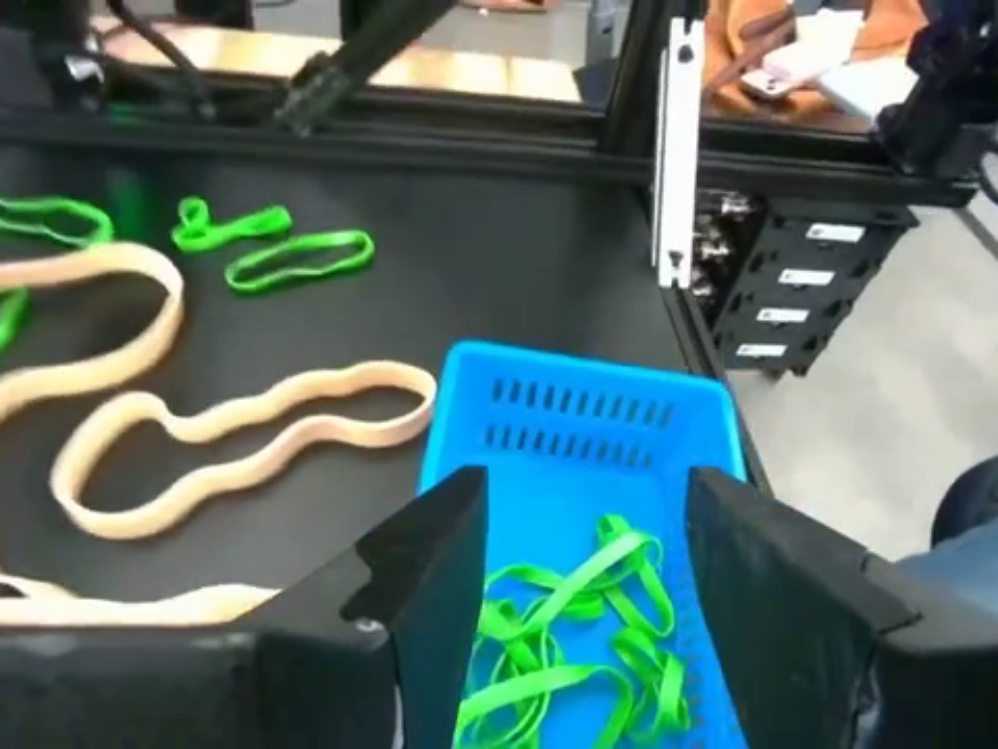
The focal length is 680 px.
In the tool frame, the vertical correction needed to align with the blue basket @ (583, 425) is 5.9 cm down.
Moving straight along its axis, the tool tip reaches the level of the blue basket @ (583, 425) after 16.6 cm.
